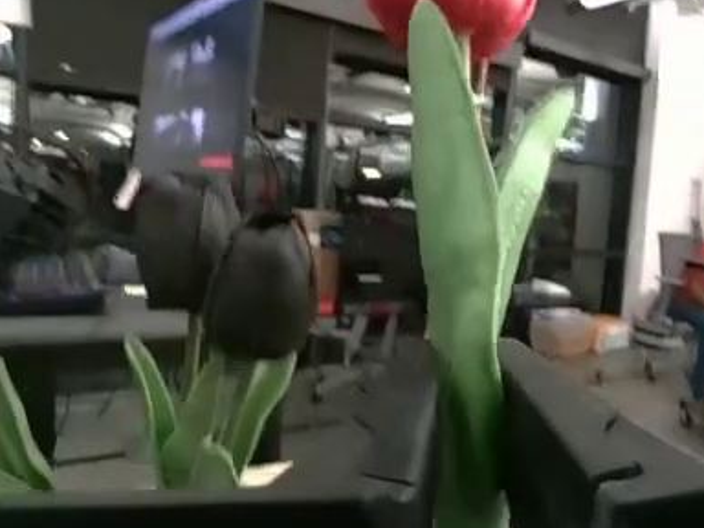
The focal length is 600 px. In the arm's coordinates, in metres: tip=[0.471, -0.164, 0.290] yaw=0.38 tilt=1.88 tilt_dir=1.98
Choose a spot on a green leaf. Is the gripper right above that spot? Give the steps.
Green leaf: at (525, 169)
Spot straight below the gripper: (478, 363)
Error right in the image ~ 0.006 m
Error up in the image ~ 0.004 m
Image right, in the arm's axes = (cos(yaw), sin(yaw)) = (cos(0.38), sin(0.38)) = (0.929, 0.371)
Image up, in the arm's axes = (-sin(yaw), cos(yaw)) = (-0.371, 0.929)
Move = error right * image right + error up * image up = 0.006 * (0.929, 0.371) + 0.004 * (-0.371, 0.929) = (0.004, 0.006) m
Target = tip + move = (0.471, -0.164) + (0.004, 0.006) = (0.475, -0.158) m
Distance to move = sqrt(0.004**2 + 0.006**2) = 0.007 m
Lined up (within 0.02 m)? 0.007 < 0.02, so yes
